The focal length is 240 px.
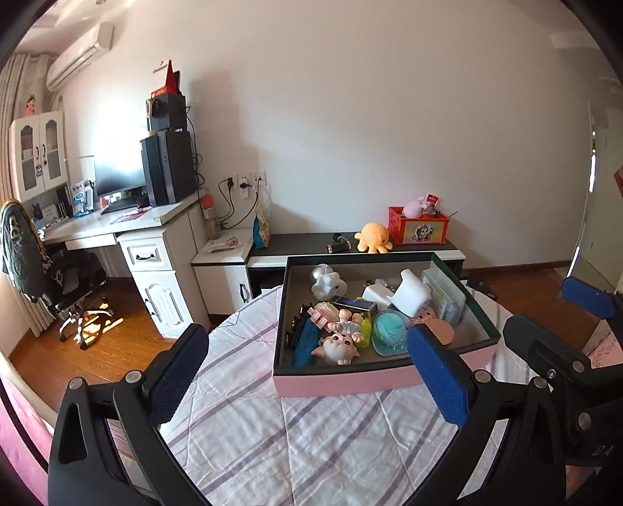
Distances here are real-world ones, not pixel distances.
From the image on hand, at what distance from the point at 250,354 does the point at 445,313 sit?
283mm

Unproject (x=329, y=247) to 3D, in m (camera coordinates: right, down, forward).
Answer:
(0.121, -0.045, 1.208)

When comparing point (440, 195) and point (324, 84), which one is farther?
point (440, 195)

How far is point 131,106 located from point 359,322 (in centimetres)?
183.1

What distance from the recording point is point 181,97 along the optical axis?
965 mm

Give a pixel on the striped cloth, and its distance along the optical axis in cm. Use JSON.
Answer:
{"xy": [312, 448], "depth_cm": 18.2}

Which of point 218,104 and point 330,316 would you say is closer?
point 330,316

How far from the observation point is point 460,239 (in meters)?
1.50

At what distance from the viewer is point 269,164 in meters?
1.29

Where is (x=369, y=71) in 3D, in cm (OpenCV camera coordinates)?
(36.4, -106.2, 103.7)

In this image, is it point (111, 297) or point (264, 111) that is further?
point (111, 297)

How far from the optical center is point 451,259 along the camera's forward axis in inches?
44.30

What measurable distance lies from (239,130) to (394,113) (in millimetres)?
899

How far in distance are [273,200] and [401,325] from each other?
1215 millimetres

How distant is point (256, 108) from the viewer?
1141 mm

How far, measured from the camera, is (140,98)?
104.1 cm

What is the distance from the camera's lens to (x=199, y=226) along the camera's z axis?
4.046 ft

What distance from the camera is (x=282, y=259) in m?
1.20
